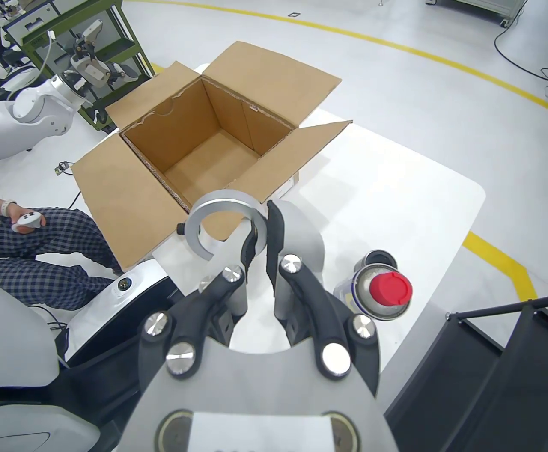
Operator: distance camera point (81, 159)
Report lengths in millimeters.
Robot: 405 mm
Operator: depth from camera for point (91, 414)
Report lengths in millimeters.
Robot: 469 mm
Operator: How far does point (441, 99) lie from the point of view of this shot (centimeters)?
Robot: 142.6 cm
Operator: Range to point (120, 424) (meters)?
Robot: 0.535 m
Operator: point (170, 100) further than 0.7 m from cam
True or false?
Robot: false
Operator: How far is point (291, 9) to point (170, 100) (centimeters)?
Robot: 307.5 cm
